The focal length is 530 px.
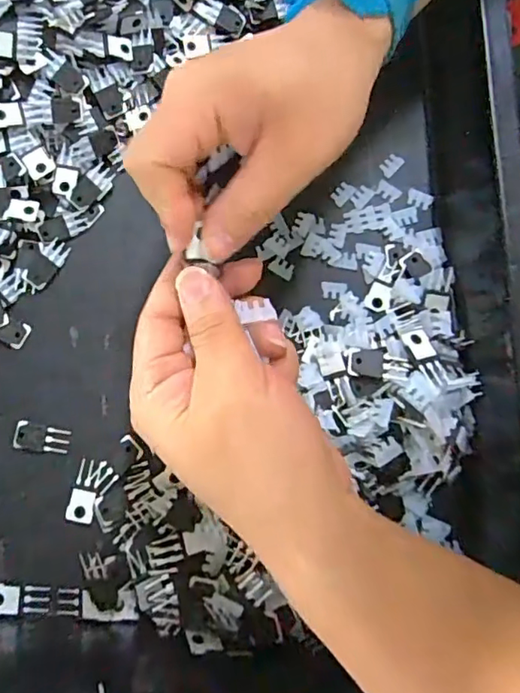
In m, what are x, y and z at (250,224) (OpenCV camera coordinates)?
(-0.005, -0.053, 0.223)

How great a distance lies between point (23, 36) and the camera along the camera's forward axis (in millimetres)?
281

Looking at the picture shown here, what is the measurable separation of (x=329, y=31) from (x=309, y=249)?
0.16 meters

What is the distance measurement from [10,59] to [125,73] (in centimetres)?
7.1

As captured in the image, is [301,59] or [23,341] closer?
[301,59]

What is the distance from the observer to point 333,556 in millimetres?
214

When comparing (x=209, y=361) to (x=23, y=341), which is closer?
(x=209, y=361)

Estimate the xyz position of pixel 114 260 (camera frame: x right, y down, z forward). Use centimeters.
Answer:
(-9.8, -5.9, 34.5)

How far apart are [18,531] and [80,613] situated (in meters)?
0.06

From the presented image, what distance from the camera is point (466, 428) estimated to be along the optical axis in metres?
0.33

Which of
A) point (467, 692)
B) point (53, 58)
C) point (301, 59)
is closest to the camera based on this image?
point (301, 59)

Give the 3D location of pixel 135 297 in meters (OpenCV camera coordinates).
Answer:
(-0.084, -0.035, 0.349)

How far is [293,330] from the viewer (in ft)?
1.13

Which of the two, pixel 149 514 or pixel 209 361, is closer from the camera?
pixel 209 361

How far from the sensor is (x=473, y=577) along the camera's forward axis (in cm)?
24.4

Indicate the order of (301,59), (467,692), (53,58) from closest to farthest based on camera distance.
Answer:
(301,59), (467,692), (53,58)

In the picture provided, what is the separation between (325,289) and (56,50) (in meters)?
0.23

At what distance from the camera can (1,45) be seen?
276mm

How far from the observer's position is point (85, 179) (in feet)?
1.06

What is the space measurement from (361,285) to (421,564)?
0.554 ft

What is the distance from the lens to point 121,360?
34.0 cm

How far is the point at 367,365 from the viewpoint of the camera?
32.2 centimetres

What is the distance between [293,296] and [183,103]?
16.9 centimetres
